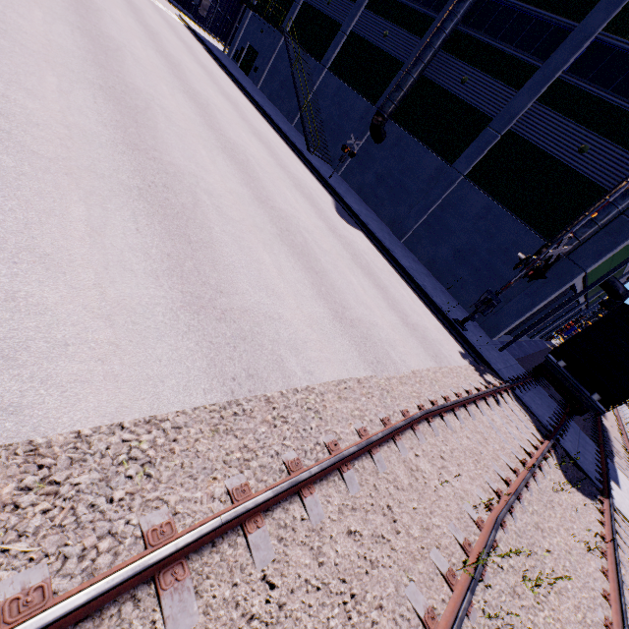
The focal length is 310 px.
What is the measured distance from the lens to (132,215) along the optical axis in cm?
555

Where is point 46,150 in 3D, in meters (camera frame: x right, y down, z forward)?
(-4.54, -2.77, 5.33)

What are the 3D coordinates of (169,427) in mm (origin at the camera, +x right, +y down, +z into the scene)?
(-1537, 1193, 3334)

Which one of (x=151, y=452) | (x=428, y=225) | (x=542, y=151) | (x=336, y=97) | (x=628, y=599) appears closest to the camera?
(x=151, y=452)

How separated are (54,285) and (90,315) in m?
0.55

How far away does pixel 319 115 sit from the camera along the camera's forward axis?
25812mm

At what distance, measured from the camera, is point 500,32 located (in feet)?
56.9

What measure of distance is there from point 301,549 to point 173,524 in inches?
54.1

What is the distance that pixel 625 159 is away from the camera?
13672 millimetres

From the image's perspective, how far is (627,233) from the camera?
43.8ft

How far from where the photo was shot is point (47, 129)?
577cm

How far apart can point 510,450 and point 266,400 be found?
7403mm

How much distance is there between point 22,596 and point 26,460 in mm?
927

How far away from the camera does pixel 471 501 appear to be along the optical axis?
5.70 metres

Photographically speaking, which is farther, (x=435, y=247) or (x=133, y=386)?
(x=435, y=247)

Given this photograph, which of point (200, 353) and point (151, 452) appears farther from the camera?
point (200, 353)

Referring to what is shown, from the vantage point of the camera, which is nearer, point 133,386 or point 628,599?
point 133,386

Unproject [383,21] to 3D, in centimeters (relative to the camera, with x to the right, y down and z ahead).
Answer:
(491, -2077, 2227)

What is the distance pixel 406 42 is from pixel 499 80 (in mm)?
7705

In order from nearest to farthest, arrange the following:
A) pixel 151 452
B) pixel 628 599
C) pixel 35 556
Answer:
1. pixel 35 556
2. pixel 151 452
3. pixel 628 599

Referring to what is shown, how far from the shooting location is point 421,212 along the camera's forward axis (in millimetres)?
19406

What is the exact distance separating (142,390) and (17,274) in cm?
193

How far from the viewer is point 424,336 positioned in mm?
10875
